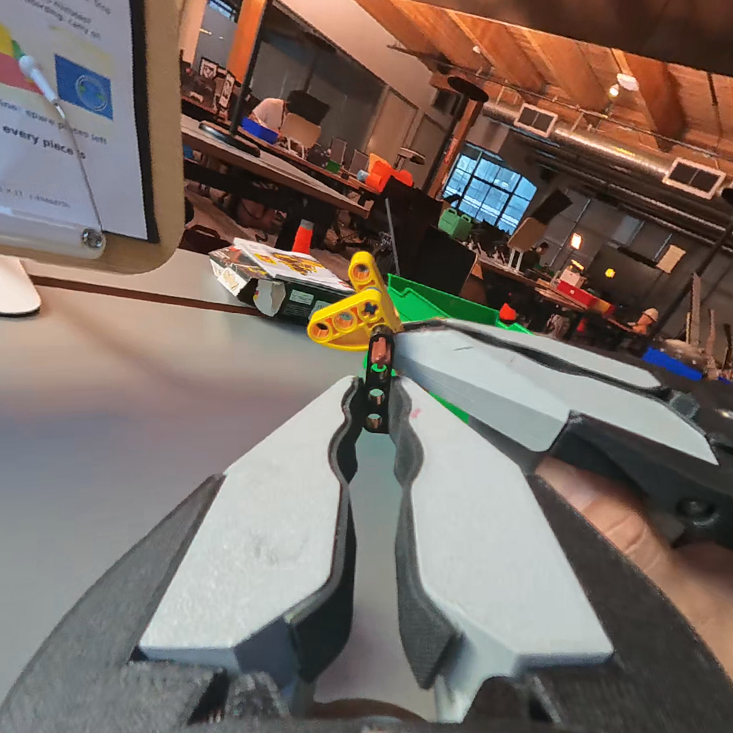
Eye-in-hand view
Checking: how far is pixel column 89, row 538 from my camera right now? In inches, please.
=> 7.8in, roughly.
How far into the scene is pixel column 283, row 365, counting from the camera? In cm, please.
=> Its depth is about 44.9cm.
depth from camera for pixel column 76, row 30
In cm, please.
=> About 31.2cm from the camera.
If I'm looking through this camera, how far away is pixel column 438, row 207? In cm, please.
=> The camera is 419.4cm from pixel column 438, row 207.
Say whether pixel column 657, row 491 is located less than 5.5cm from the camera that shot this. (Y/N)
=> N
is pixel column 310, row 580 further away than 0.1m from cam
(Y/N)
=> N
